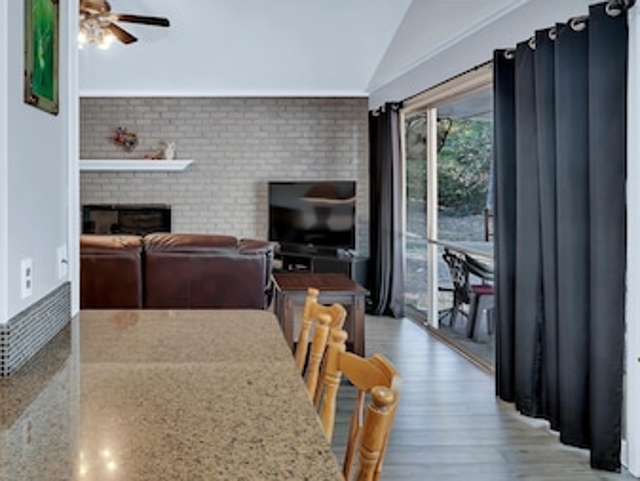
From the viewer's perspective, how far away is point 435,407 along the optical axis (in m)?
3.63

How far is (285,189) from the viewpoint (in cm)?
644

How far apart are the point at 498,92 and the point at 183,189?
381 centimetres

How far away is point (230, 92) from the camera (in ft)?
20.6

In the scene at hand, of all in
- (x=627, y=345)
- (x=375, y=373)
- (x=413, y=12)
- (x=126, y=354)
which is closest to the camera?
(x=375, y=373)

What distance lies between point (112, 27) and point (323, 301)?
2.38 meters

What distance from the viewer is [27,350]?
165 cm

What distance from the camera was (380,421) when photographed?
1.14 metres

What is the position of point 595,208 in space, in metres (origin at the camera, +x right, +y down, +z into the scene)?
(1.19, -0.16, 2.84)

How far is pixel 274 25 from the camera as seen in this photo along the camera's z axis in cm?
528

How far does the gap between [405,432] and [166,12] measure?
384 cm

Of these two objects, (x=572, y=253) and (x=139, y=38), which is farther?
(x=139, y=38)

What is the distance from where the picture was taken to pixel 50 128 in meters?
1.86

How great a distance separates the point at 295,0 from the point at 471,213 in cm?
227

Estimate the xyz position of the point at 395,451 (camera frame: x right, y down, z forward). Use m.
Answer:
(0.34, 1.00, 3.03)

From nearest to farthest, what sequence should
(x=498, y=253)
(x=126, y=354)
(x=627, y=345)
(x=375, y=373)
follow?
(x=375, y=373)
(x=126, y=354)
(x=627, y=345)
(x=498, y=253)

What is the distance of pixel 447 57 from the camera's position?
4640 mm

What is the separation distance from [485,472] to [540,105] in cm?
177

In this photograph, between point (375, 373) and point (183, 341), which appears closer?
point (375, 373)

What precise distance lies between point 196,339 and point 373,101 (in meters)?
5.04

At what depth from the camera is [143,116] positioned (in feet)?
20.5

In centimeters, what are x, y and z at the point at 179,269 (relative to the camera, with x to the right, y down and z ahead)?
(-84, 17, 345)
